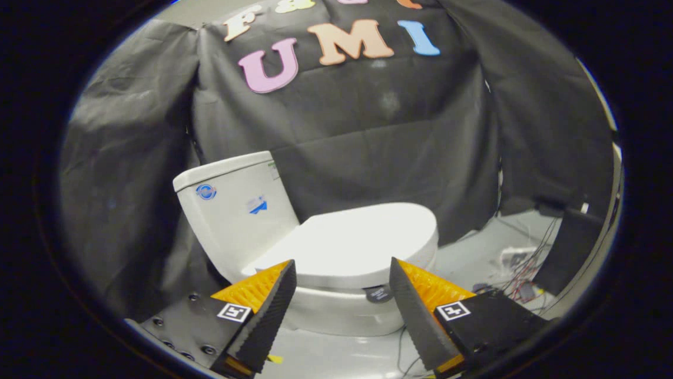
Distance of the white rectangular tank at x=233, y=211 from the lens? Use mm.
462
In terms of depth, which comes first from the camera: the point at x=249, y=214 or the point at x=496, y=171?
point at x=249, y=214
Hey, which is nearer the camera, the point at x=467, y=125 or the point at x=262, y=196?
point at x=262, y=196
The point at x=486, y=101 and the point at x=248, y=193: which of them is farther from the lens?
point at x=486, y=101
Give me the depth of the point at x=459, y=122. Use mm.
753
